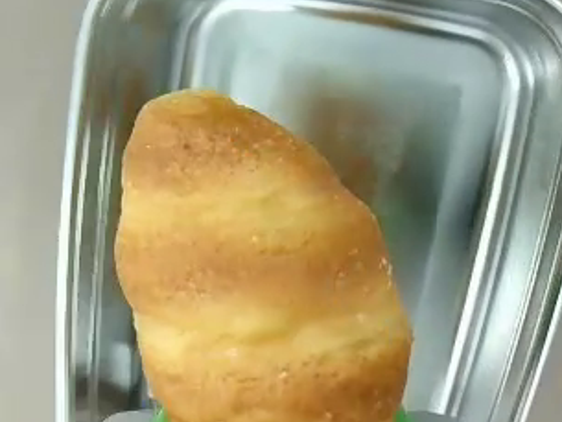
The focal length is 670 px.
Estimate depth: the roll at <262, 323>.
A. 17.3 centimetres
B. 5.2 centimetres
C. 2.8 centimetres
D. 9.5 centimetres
D
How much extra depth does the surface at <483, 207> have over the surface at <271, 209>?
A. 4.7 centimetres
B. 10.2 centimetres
B
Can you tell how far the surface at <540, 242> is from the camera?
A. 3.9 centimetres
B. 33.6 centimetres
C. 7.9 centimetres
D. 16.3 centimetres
D
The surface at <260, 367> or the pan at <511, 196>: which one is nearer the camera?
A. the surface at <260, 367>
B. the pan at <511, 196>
A
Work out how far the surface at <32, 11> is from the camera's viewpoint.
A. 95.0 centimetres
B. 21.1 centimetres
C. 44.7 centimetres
B
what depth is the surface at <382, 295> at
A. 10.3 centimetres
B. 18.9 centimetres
A
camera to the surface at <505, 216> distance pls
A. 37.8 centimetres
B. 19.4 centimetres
B
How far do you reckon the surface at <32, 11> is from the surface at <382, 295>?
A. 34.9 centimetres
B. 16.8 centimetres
B
